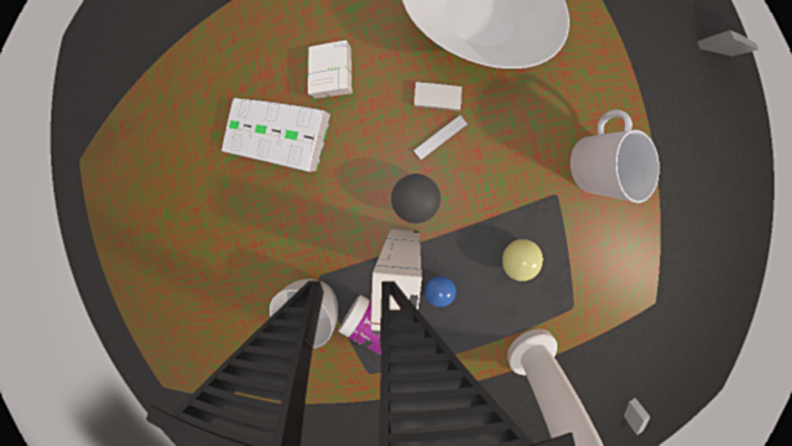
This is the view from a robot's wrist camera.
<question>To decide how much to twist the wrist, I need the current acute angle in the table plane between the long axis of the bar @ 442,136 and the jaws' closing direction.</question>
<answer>~37°</answer>
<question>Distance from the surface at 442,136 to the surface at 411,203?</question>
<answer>~10.7 cm</answer>
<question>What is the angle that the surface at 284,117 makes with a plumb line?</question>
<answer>~90°</answer>
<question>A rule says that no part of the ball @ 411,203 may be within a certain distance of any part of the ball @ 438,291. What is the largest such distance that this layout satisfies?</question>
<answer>~8.2 cm</answer>
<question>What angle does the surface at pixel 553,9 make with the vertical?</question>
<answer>~40°</answer>
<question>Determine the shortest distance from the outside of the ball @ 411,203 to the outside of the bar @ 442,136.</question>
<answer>~2.5 cm</answer>
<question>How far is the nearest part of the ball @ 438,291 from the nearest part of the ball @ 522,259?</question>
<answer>~7.2 cm</answer>
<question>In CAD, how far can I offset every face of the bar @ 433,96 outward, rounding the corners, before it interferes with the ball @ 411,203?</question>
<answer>~9.1 cm</answer>
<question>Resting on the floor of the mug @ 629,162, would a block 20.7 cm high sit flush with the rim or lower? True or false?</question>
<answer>False</answer>
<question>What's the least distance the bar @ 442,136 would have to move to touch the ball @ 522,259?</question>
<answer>~16.3 cm</answer>
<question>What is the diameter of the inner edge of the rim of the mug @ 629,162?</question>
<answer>~8.5 cm</answer>
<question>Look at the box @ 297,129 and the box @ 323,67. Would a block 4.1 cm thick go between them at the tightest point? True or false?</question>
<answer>False</answer>
